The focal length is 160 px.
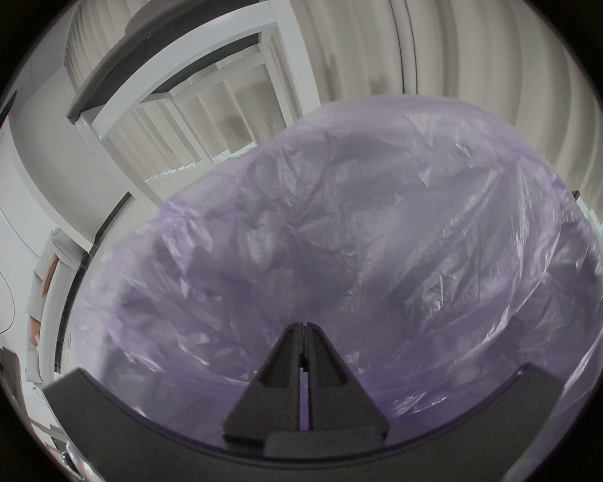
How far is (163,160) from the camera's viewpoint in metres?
0.972

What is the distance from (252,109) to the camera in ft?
1.806

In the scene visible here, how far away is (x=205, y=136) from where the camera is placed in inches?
29.18

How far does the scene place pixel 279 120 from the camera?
60.8cm

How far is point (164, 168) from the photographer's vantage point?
41.24 inches

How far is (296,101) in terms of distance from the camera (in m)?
0.464

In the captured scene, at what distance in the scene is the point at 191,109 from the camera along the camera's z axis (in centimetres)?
60.6

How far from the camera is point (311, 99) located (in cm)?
46.8

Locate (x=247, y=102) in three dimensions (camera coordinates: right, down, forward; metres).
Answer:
(-0.218, -0.571, 0.523)

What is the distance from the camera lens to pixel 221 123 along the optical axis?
0.640 m

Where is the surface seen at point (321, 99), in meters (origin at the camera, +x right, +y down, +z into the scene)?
(0.075, -0.518, 0.473)
